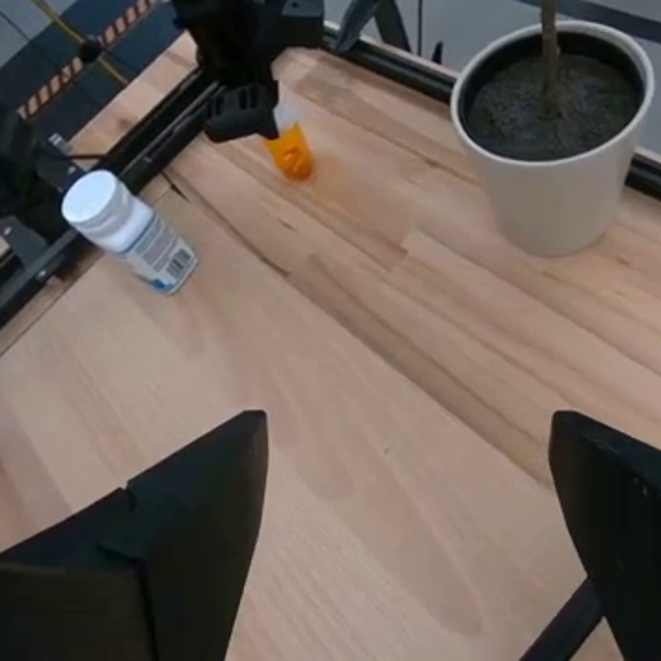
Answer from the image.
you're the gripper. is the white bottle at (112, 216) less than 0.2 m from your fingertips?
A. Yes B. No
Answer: B
